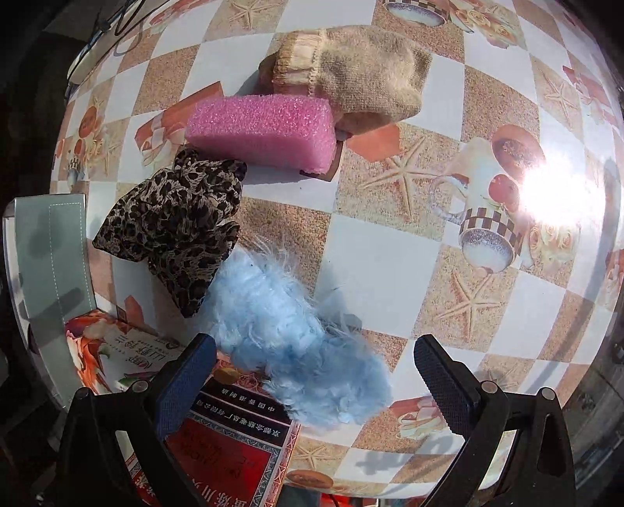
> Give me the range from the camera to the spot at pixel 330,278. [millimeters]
140 millimeters
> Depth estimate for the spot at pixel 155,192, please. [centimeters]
10.6 centimeters
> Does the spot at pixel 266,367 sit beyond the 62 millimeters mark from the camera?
Yes
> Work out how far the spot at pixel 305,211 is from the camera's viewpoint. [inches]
5.3 inches
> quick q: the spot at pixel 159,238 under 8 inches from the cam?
Yes
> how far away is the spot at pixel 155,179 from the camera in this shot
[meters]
0.106 meters
